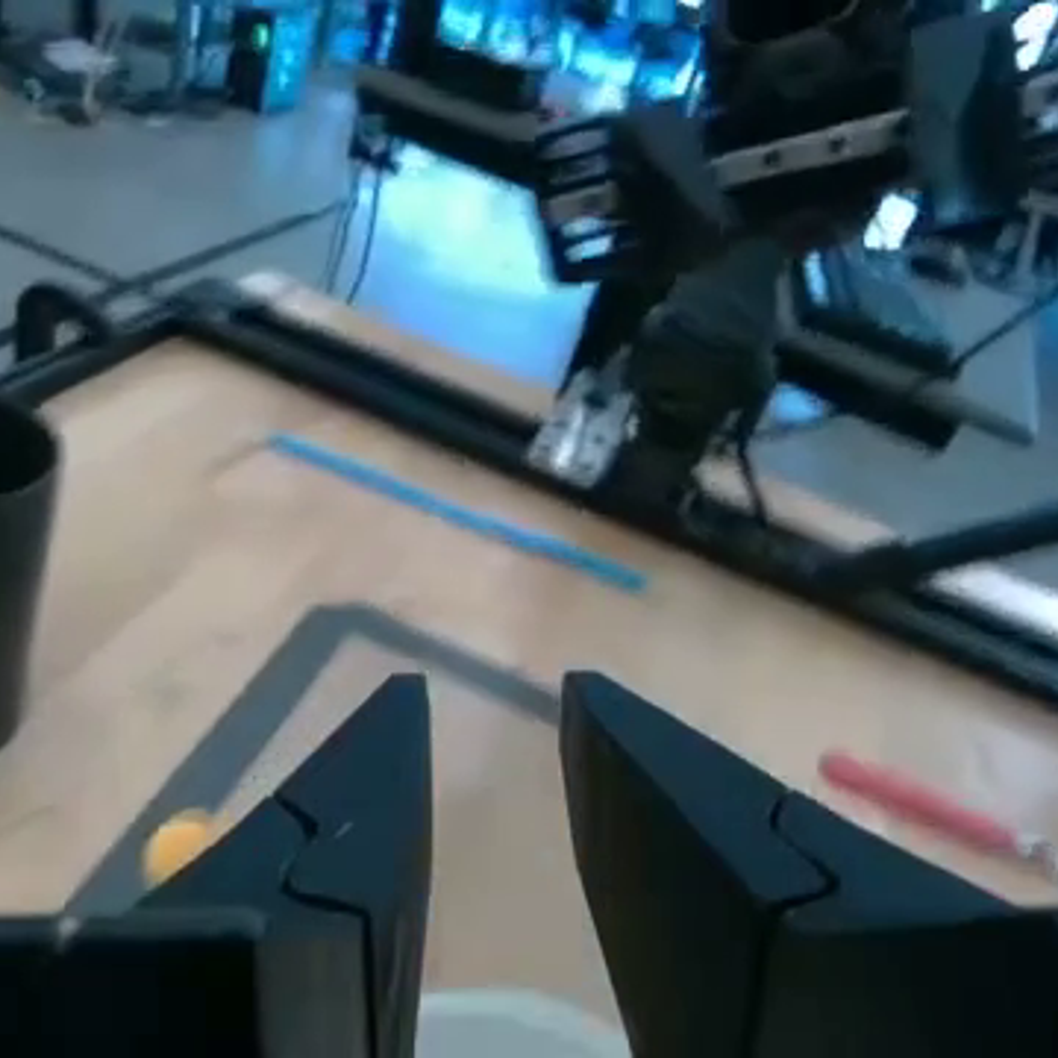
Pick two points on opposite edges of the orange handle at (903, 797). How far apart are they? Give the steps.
True span ≈ 10.8 cm
Endpoints: (820, 760), (1019, 848)
Span in pixels = √((1019 − 820)² + (848 − 760)²) = 218 px
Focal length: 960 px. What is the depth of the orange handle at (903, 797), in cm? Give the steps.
Distance = focal length × true span ÷ span in pixels = 960 × 10.8 ÷ 218 = 47.6 cm
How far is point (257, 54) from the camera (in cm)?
502.4
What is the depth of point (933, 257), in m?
1.261
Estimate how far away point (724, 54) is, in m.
0.313
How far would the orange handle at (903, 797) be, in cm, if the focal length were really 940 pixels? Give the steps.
Distance = focal length × true span ÷ span in pixels = 940 × 10.8 ÷ 218 = 46.6 cm
